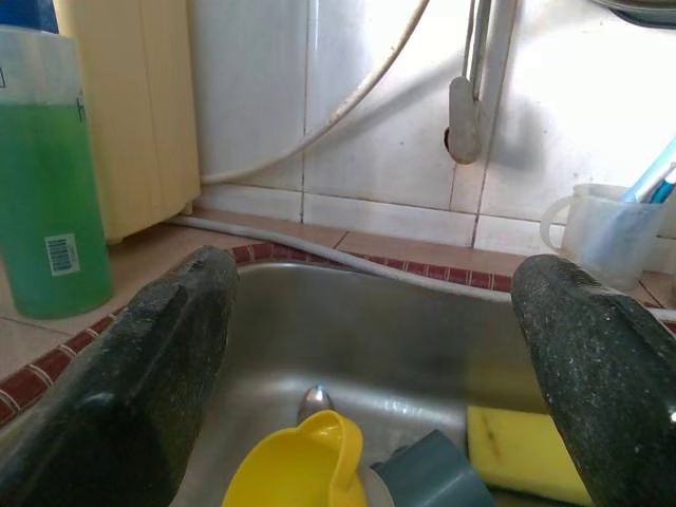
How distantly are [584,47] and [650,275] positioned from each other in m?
0.204

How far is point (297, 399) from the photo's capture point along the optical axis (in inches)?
16.47

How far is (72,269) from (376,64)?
1.028 feet

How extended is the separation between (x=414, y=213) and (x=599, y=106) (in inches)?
7.47

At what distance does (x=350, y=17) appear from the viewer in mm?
404

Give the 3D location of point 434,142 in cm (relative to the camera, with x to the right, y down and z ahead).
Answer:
(9.5, -10.3, 42.0)

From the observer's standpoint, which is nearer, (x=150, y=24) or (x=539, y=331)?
(x=539, y=331)

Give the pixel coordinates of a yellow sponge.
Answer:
[524,454]

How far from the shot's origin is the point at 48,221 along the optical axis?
252 mm

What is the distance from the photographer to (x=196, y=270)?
0.083m

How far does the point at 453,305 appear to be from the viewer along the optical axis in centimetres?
37.3

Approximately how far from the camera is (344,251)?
41.7 centimetres

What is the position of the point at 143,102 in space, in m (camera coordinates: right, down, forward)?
(-0.165, -0.121, 0.359)

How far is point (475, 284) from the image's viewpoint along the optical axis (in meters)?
0.373

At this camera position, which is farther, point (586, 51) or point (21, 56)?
point (586, 51)

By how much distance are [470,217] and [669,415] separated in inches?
15.45

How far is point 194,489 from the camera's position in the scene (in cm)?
32.9

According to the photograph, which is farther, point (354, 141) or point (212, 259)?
point (354, 141)
